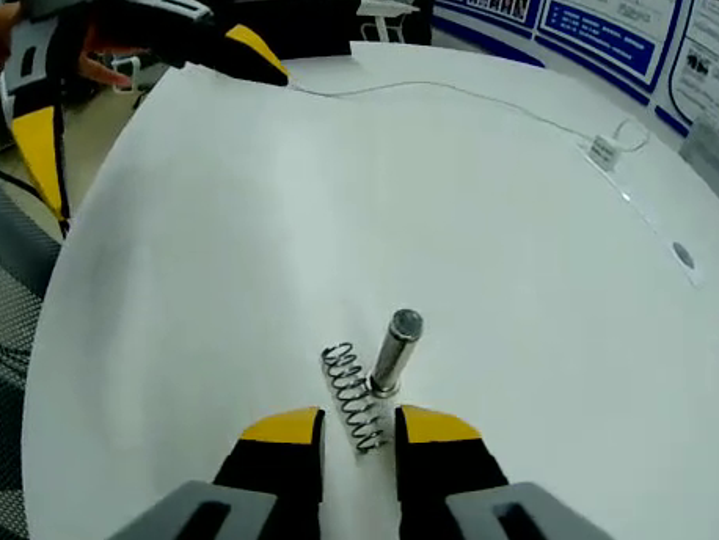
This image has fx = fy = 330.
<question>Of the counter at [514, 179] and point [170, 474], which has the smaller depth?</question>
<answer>Point [170, 474].</answer>
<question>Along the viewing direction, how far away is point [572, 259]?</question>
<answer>21.6 cm.</answer>
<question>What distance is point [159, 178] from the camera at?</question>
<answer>23.8 cm.</answer>
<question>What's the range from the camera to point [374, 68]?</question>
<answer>46.3 cm.</answer>
